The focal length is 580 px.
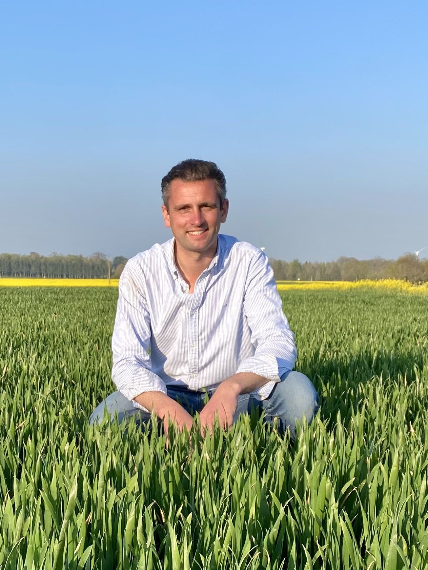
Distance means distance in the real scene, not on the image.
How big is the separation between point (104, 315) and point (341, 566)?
29.6ft

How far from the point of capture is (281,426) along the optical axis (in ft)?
9.43

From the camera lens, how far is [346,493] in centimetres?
192

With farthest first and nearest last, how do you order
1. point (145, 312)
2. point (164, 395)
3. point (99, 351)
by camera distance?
point (99, 351), point (145, 312), point (164, 395)

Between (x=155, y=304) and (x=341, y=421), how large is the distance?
1.17 metres

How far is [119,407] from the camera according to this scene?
9.17 feet

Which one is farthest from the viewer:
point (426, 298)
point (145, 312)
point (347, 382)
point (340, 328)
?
point (426, 298)

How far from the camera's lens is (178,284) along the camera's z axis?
299 centimetres

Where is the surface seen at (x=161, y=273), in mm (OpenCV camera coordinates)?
(-269, -61, 3009)

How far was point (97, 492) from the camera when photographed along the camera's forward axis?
1.62 m

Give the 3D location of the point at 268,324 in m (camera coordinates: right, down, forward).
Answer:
(0.27, 0.19, 2.88)

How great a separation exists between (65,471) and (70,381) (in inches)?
87.6

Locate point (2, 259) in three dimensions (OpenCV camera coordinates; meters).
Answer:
(-28.20, -3.35, 77.45)

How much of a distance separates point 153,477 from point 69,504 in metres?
0.42

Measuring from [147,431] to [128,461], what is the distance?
0.77 ft

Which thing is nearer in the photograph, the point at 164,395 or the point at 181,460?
the point at 181,460

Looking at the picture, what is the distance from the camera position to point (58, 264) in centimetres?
7753

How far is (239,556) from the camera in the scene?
1357 millimetres

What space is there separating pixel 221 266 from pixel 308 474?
1.42 m

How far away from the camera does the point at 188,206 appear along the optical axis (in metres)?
2.73

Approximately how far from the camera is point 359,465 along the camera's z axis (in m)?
2.00

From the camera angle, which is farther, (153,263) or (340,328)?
(340,328)

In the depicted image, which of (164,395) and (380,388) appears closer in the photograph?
(164,395)
